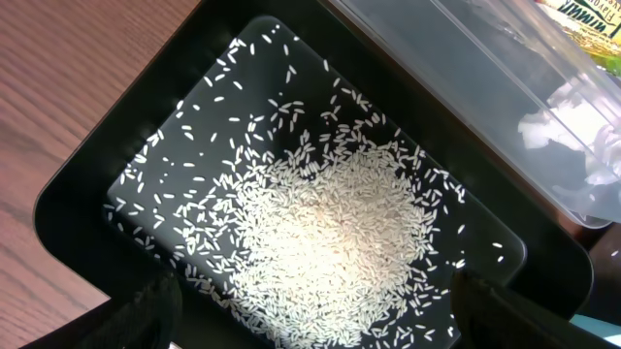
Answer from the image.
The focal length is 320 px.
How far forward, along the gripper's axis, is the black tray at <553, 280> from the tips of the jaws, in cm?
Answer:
7.9
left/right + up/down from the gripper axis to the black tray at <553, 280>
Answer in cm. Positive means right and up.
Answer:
+15.5, -7.6
